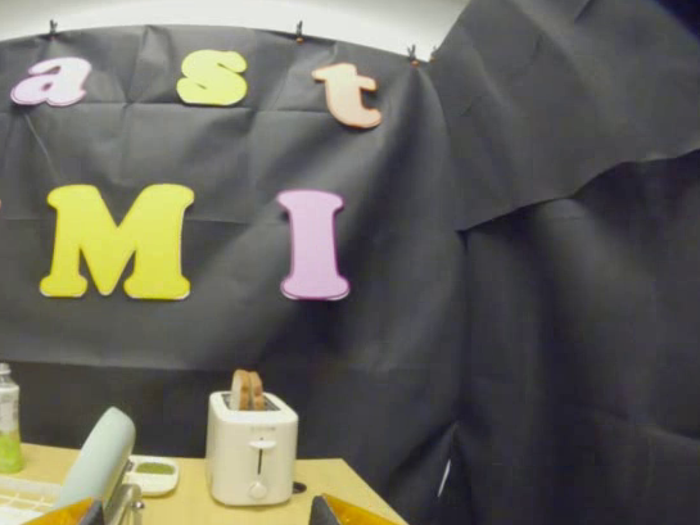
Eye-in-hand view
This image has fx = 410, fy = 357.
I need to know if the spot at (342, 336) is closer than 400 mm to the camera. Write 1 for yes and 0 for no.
0
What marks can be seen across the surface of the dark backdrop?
Creases and fold lines
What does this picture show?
A white toaster holding bread sits on a light wooden table near a bottle and a small dish, in front of a black backdrop with colourful letters.
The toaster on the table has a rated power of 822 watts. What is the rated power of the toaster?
The toaster's rated power is 822 watts.
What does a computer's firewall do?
A firewall monitors network traffic and blocks connections that its rules do not allow.
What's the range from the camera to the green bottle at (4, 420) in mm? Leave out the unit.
424
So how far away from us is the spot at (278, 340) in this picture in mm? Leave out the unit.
832
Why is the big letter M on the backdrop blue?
The letter M is not blue; it is yellow.
